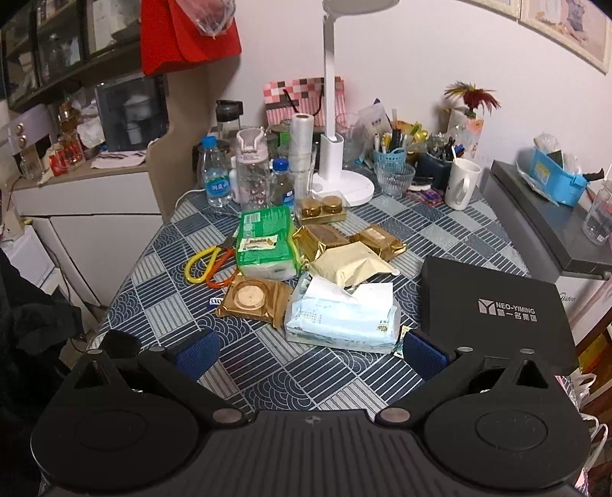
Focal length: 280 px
<question>how far away is the point at column 506, row 57 from the camera in this shot
Use cm.</question>
<answer>Somewhere near 59.9 cm.</answer>
<question>What's the range from the camera to the black box lid near column 494, row 306 (cm)?</question>
<answer>It's about 41.2 cm away.</answer>
<question>Estimate the camera's range to the white mug near column 461, row 183. Use cm.</question>
<answer>Maybe 62.5 cm.</answer>
<question>Tell me the distance from the viewpoint to the white lamp near column 332, row 152. Use cm.</question>
<answer>Roughly 66.7 cm.</answer>
<question>50 cm: is the tissue pack near column 340, row 318 farther than that from the camera? Return a boolean.</question>
<answer>false</answer>
<question>Of the green pack near column 266, row 243 and the grey appliance near column 542, row 222, is the latter farther from the camera? Return a boolean.</question>
<answer>true</answer>
<question>Determine whether the point at column 167, row 185 or the point at column 385, row 268 is closer to the camera.</question>
<answer>That would be the point at column 385, row 268.</answer>
<question>Where along the depth axis is the point at column 250, row 374, counting from the camera (cm)?</question>
<answer>Roughly 37.2 cm.</answer>
